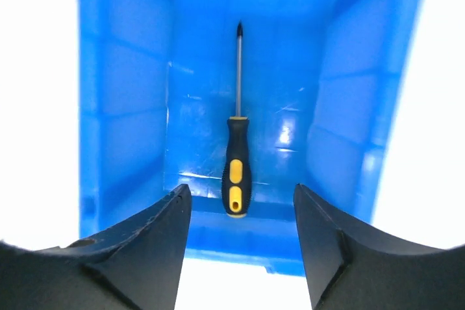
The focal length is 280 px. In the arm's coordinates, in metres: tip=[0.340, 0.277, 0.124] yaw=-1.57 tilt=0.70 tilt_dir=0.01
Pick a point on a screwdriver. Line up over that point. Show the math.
Screwdriver: pixel (236, 173)
Spot straight below the gripper: (245, 159)
Gap right in the picture ~ -0.007 m
Gap up in the picture ~ -0.011 m
Picture right, in the arm's axes = (cos(yaw), sin(yaw)) = (cos(-1.57), sin(-1.57)) = (0.001, -1.000)
Picture up, in the arm's axes = (-sin(yaw), cos(yaw)) = (1.000, 0.001)
Move = gap right * picture right + gap up * picture up = -0.007 * (0.001, -1.000) + (-0.011) * (1.000, 0.001) = (-0.011, 0.007) m
Target = tip + move = (0.340, 0.277) + (-0.011, 0.007) = (0.329, 0.284) m
Length of the move = sqrt((-0.011)**2 + 0.007**2) = 0.013 m
Lined up before moving (within 0.02 m)? 0.013 < 0.02, so yes
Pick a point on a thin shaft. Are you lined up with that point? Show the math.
Thin shaft: pixel (240, 34)
Spot straight below the gripper: (245, 159)
Gap right in the picture ~ -0.004 m
Gap up in the picture ~ 0.102 m
Picture right, in the arm's axes = (cos(yaw), sin(yaw)) = (cos(-1.57), sin(-1.57)) = (0.001, -1.000)
Picture up, in the arm's axes = (-sin(yaw), cos(yaw)) = (1.000, 0.001)
Move = gap right * picture right + gap up * picture up = -0.004 * (0.001, -1.000) + 0.102 * (1.000, 0.001) = (0.102, 0.004) m
Target = tip + move = (0.340, 0.277) + (0.102, 0.004) = (0.442, 0.281) m
Length of the move = sqrt(0.102**2 + 0.004**2) = 0.102 m
Lined up (within 0.02 m)? 0.102 >= 0.02, so no
